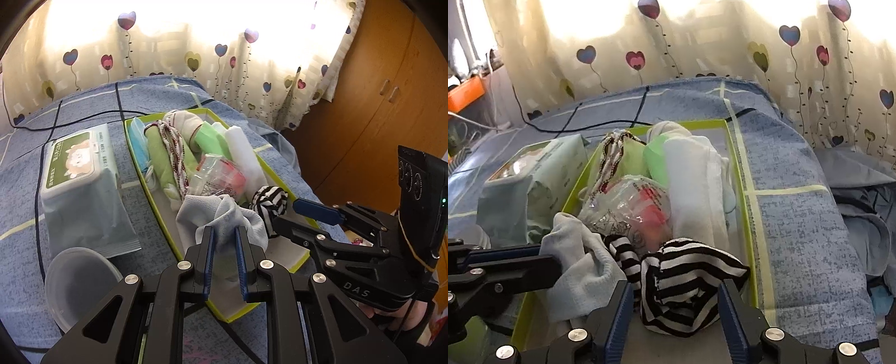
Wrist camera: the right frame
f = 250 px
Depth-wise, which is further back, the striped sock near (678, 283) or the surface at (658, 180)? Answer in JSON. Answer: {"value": "surface at (658, 180)"}
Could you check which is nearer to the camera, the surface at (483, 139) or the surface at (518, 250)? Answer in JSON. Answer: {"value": "surface at (518, 250)"}
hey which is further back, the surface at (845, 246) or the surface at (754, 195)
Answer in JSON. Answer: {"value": "surface at (754, 195)"}
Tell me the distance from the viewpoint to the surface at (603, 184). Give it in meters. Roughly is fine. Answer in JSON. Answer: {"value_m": 0.21}
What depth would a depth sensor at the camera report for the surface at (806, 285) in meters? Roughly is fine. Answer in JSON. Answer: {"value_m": 0.15}
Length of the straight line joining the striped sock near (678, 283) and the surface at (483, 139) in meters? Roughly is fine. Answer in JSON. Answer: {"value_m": 0.86}
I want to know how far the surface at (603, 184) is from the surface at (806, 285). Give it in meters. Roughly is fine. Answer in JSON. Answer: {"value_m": 0.18}
